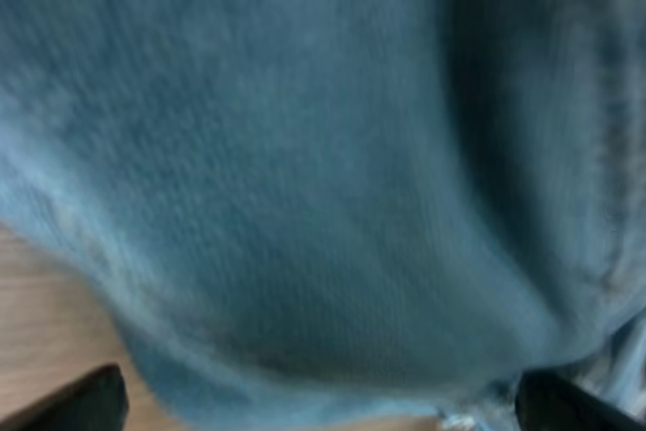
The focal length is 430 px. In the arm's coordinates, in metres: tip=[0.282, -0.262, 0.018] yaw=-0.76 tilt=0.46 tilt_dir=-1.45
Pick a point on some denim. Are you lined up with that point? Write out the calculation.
Denim: pixel (385, 201)
Spot straight below the gripper: (291, 312)
Offset right in the picture: about 0.026 m
Offset up in the picture: about 0.026 m
Picture right, in the arm's axes = (cos(yaw), sin(yaw)) = (cos(-0.76), sin(-0.76)) = (0.725, -0.689)
Picture up, in the arm's axes = (-sin(yaw), cos(yaw)) = (0.689, 0.725)
Move = offset right * picture right + offset up * picture up = 0.026 * (0.725, -0.689) + 0.026 * (0.689, 0.725) = (0.037, 0.001) m
Goal = tip + move = (0.282, -0.262) + (0.037, 0.001) = (0.319, -0.261) m
Distance to move = sqrt(0.037^2 + 0.001^2) = 0.037 m
Lined up (within 0.02 m)? 0.037 >= 0.02, so no
